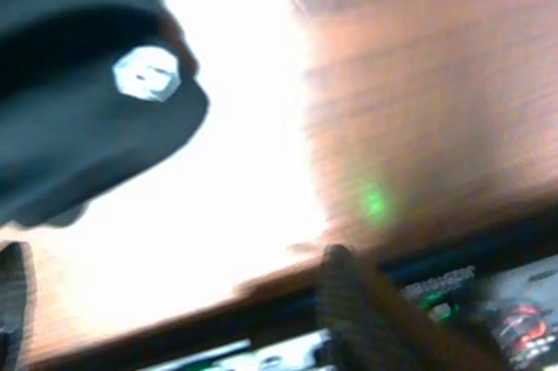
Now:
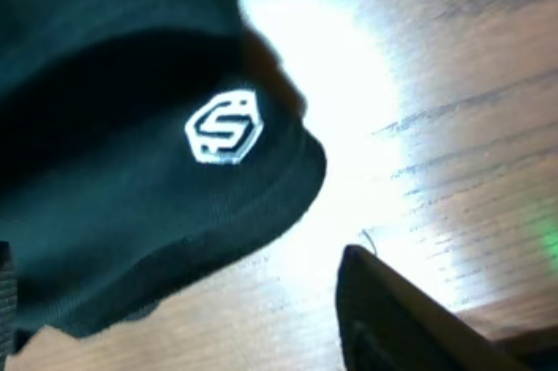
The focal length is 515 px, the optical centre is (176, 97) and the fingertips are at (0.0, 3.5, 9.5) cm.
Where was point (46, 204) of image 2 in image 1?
[19, 117]
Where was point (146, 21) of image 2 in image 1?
out of view
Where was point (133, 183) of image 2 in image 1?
[82, 106]
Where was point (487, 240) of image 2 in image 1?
[318, 180]
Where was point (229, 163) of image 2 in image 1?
[156, 101]
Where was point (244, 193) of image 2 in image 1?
[158, 122]
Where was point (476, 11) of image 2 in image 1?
[310, 11]
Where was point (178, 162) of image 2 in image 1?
[112, 93]
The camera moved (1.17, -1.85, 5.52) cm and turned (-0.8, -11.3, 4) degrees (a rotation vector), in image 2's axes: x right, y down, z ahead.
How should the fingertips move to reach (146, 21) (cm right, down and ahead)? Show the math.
In image 1: out of view, so can't triangulate
Estimated depth ≈ 12.2 cm
Right of the camera = (x - centre x) * depth / focal length = (146 - 176) * 12.2 / 515 = -0.7 cm
Down from the camera = (y - centre y) * depth / focal length = (21 - 97) * 12.2 / 515 = -1.8 cm
From the fingertips = (right, down, depth) - fingertips = (-0.7, -1.8, 12.2) - (0.0, 3.5, 9.5) = (-0.7, -5.3, 2.7) cm
Between the fingers? no
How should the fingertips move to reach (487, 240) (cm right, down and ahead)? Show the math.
In image 1: (318, 180)
Lens distortion: small
Corrected for the turn = (318, 180) rotated by (0.8, 11.3, -4) degrees = (441, 164)
Parallax in y = 164 - 240 = -76 px
Pixels from centre = 164 - 97 = 67 px
Depth = (focal length * move down - pixels from centre * move ahead) / parallax = (515 * (-1.85) - 67 * 5.52) / (-76) = (-952.75 - 369.84) / (-76) = -1322.59 / (-76) = 17.4 cm
Right of the camera = (x - centre x) * depth / focal length = (487 - 176) * 17.4 / 515 = 10.5 cm
Down from the camera = (y - centre y) * depth / focal length = (240 - 97) * 17.4 / 515 = 4.8 cm
From the fingertips = (right, down, depth) - fingertips = (10.5, 4.8, 17.4) - (0.0, 3.5, 9.5) = (10.5, 1.3, 7.9) cm
Between the fingers? no
